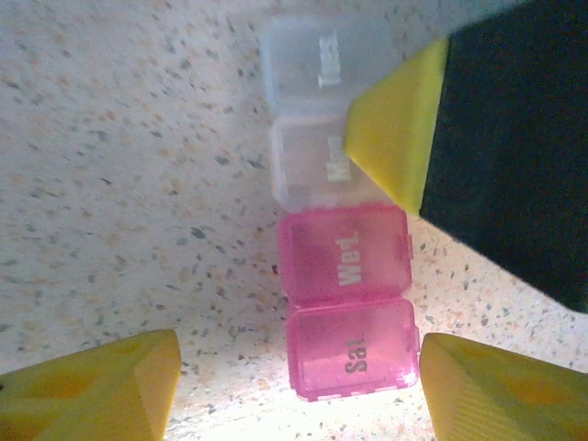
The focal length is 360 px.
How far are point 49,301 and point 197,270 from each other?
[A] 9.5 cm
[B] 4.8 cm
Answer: [B] 4.8 cm
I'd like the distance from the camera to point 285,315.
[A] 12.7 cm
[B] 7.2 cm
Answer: [A] 12.7 cm
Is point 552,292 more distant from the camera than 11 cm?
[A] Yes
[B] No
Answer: [B] No
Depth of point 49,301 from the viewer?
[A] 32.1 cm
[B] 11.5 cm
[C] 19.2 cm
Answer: [B] 11.5 cm
